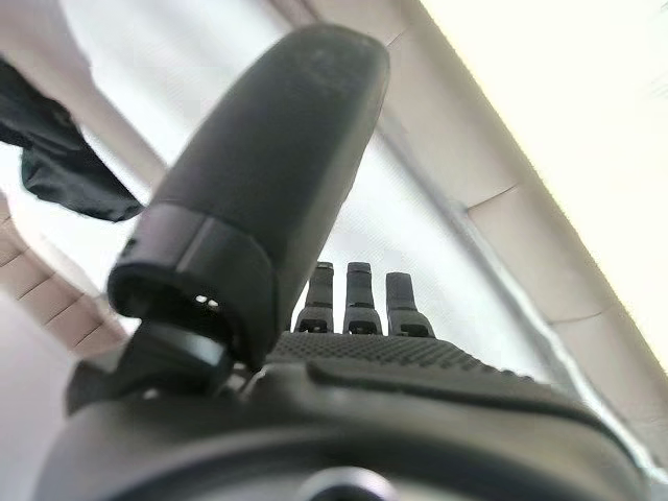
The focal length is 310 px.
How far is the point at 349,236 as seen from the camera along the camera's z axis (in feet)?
1.409

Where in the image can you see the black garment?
(52,146)

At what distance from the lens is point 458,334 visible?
0.474 meters

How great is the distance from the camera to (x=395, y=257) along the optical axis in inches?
17.19

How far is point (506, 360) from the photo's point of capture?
0.505 metres

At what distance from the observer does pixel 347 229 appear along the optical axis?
1.400ft
